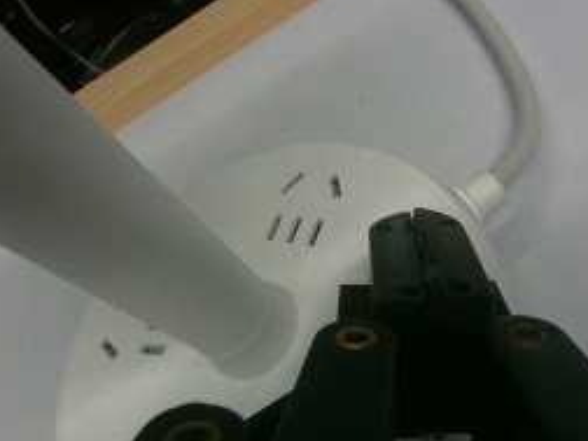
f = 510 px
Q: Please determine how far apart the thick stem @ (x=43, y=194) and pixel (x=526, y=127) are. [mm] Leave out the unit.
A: 135
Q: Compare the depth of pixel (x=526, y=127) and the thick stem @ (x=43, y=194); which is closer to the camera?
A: thick stem @ (x=43, y=194)
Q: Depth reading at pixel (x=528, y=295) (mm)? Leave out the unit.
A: 127
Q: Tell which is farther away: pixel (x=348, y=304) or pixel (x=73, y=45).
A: pixel (x=73, y=45)
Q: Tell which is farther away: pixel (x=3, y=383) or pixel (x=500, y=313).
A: pixel (x=3, y=383)
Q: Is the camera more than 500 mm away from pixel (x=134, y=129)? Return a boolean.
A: false
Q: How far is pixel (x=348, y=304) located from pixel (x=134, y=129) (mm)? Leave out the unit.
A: 188
